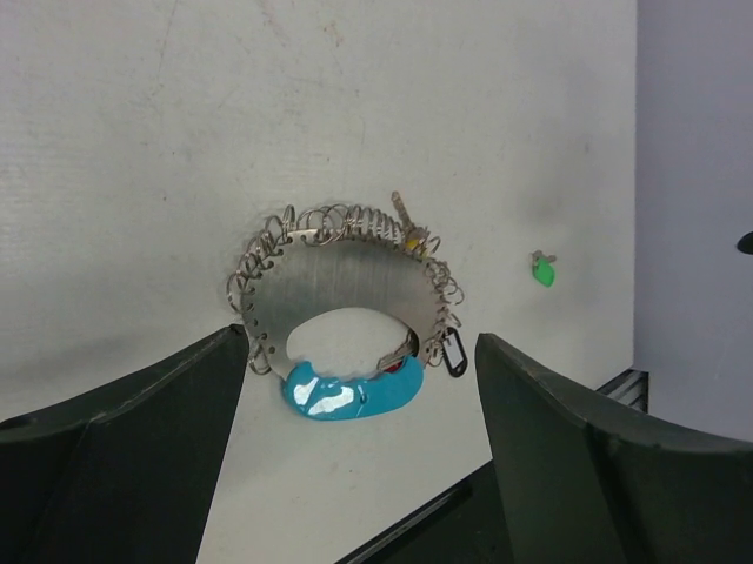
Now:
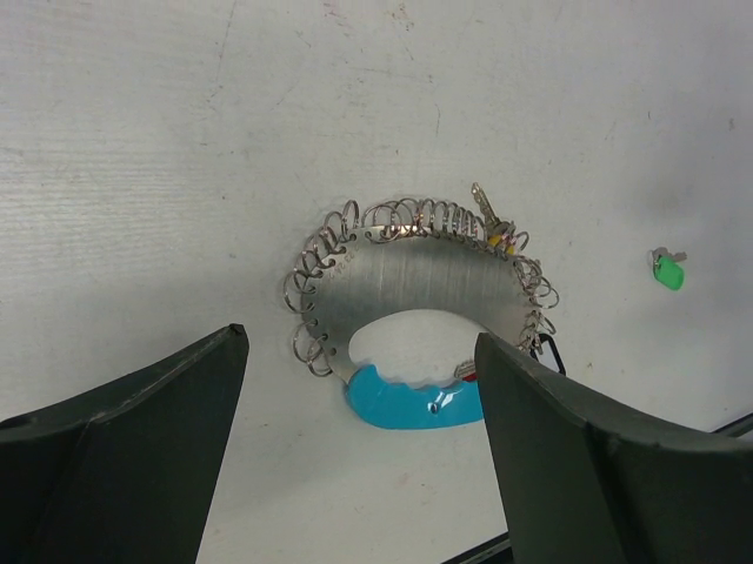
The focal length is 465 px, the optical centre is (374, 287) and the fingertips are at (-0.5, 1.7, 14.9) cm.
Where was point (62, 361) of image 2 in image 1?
out of view
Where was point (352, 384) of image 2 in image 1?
[289, 380]
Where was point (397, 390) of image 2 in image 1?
[329, 384]
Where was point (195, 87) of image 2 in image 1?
[135, 84]
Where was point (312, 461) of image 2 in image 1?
[252, 456]
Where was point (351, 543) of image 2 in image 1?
[288, 532]
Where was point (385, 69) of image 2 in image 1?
[317, 81]
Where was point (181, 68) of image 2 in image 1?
[120, 63]
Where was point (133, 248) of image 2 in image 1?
[69, 248]
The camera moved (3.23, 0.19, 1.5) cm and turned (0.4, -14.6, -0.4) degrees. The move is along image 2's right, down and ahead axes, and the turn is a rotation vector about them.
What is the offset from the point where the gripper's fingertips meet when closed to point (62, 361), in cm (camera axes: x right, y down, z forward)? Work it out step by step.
Match in image 1: out of view, so can't triangulate
Depth by eye ≈ 19.8 cm
Right of the camera ≈ -13.5 cm
Down from the camera ≈ 3.2 cm
From the fingertips = (right, down, depth) - fingertips = (-13.5, 3.2, 19.8) - (-0.5, 1.7, 14.9) = (-13.0, 1.5, 4.9) cm
Between the fingers? no
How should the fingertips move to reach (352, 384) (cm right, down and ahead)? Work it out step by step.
Match in image 1: (289, 380)
Lens distortion: small
Without the rotation = (289, 380) rotated by (-0.4, 14.6, 0.4) degrees = (408, 382)
Parallax in x = 408 - 352 = 56 px
Pixels from centre = 408 - 374 = 34 px
Depth = (focal length * move right - pixels from centre * move ahead) / parallax = (465 * 3.23 - 34 * 1.5) / 56 = (1501.95 - 51) / 56 = 1450.95 / 56 = 25.9 cm
Right of the camera = (x - centre x) * depth / focal length = (352 - 374) * 25.9 / 465 = -1.2 cm
Down from the camera = (y - centre y) * depth / focal length = (384 - 287) * 25.9 / 465 = 5.4 cm
From the fingertips = (right, down, depth) - fingertips = (-1.2, 5.4, 25.9) - (-0.5, 1.7, 14.9) = (-0.7, 3.7, 11.0) cm
Between the fingers? no
